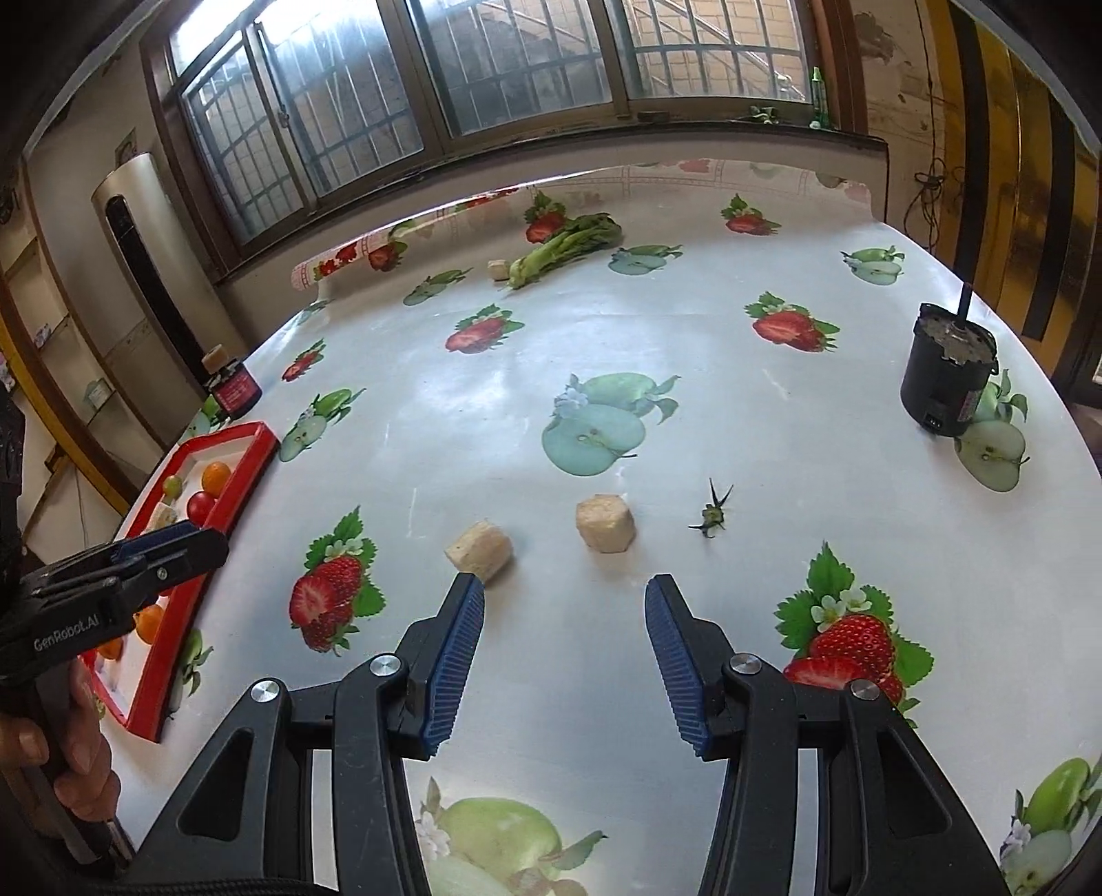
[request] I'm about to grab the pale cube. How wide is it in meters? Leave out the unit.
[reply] 0.028
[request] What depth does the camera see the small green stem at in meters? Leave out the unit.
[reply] 0.196
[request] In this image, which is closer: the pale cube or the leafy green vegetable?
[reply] pale cube
